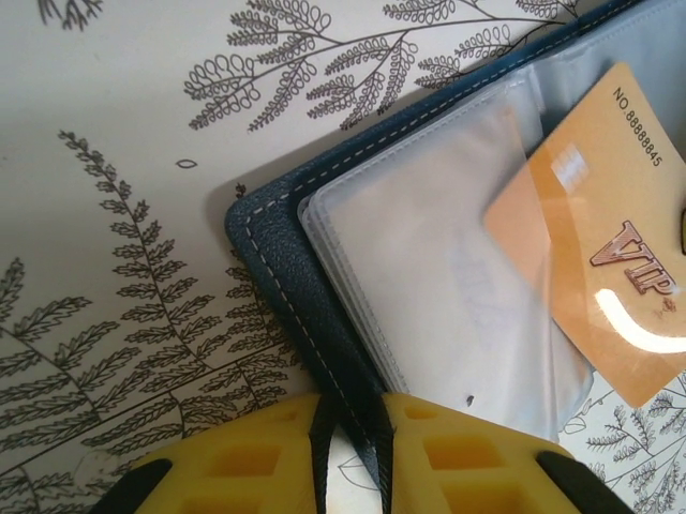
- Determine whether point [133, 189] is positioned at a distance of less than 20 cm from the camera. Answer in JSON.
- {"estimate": true}
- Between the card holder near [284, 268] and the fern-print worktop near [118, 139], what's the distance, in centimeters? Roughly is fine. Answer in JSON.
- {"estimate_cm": 4}
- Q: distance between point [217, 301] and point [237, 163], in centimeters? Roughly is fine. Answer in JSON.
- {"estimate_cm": 3}
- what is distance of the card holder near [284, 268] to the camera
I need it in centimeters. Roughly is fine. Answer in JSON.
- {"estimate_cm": 8}
